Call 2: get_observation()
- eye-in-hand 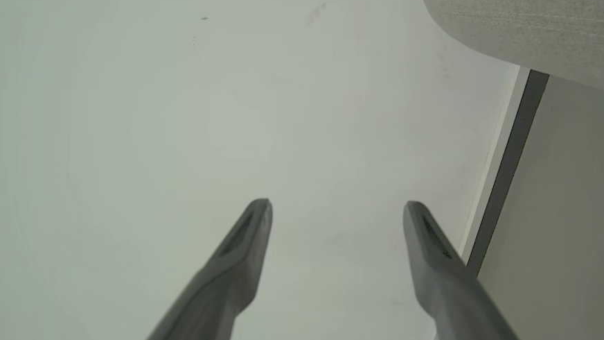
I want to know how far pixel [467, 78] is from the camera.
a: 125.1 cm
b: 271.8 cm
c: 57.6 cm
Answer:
c: 57.6 cm
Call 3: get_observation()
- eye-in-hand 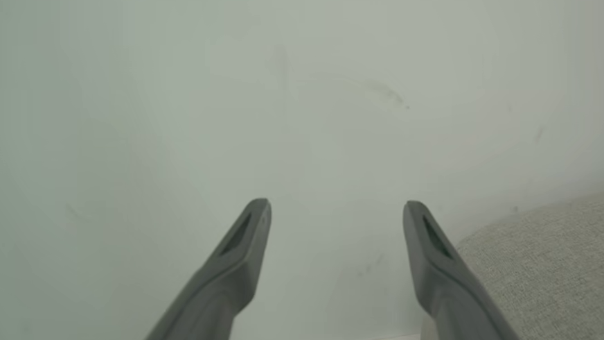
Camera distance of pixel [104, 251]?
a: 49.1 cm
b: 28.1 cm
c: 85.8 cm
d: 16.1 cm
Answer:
a: 49.1 cm
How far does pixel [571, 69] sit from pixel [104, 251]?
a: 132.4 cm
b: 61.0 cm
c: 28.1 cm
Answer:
b: 61.0 cm
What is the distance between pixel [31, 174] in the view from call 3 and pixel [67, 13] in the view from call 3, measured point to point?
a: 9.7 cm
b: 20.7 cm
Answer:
b: 20.7 cm
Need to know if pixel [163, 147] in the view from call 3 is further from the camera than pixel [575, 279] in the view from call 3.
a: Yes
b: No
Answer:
a: Yes
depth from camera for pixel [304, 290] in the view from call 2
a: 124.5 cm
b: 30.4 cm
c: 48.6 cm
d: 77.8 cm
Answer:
d: 77.8 cm
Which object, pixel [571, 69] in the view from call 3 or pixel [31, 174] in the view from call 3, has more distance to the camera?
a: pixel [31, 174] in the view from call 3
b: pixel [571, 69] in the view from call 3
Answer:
a: pixel [31, 174] in the view from call 3
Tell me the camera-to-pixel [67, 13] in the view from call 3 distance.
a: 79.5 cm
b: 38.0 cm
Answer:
b: 38.0 cm
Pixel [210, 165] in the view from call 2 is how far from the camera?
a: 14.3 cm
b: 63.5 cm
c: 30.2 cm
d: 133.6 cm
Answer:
b: 63.5 cm
